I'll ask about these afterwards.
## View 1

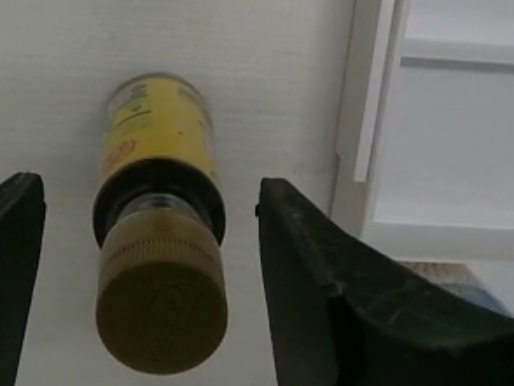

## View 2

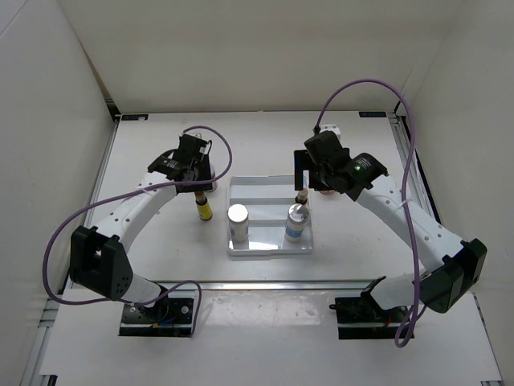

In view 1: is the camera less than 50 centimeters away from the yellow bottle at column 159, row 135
Yes.
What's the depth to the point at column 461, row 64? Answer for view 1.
~28.5 centimeters.
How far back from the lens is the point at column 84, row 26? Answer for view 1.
~26.3 centimeters.
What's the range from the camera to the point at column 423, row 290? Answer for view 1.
~9.1 centimeters.
